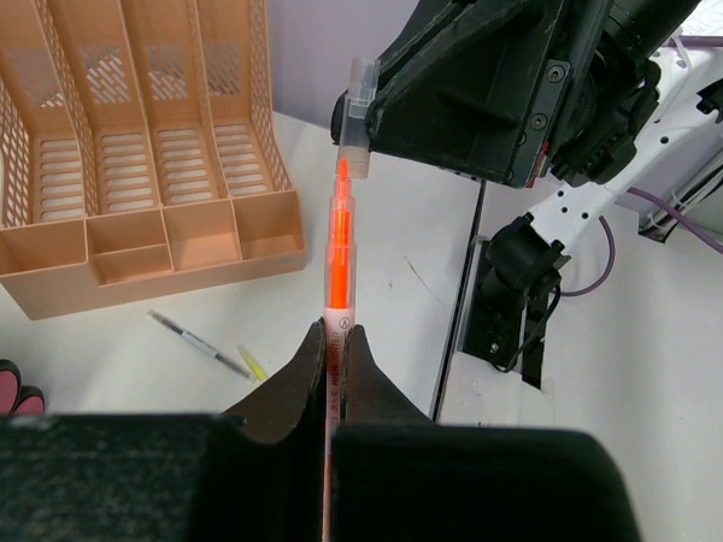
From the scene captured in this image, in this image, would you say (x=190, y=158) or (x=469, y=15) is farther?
(x=190, y=158)

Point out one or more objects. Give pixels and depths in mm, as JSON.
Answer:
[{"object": "orange marker", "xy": [336, 267], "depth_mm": 138}]

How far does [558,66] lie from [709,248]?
84.8 cm

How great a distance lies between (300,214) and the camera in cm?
59.4

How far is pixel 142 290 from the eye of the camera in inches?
21.68

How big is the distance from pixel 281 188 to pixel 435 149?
1.714 ft

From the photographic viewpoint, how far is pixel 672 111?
426mm

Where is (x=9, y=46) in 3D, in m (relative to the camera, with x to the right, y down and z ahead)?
(-0.435, -0.277, 0.576)

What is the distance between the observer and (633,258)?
776 millimetres

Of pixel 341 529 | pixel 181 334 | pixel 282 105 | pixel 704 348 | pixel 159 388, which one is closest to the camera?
pixel 341 529

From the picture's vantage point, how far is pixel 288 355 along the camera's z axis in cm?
55.8

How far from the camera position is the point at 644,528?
52.3 cm

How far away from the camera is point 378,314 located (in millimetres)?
615

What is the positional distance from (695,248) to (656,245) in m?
0.083

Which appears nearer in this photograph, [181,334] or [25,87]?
[181,334]

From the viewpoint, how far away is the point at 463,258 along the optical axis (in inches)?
27.53

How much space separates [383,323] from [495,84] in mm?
449

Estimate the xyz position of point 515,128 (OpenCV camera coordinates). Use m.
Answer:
(0.059, -0.055, 0.182)
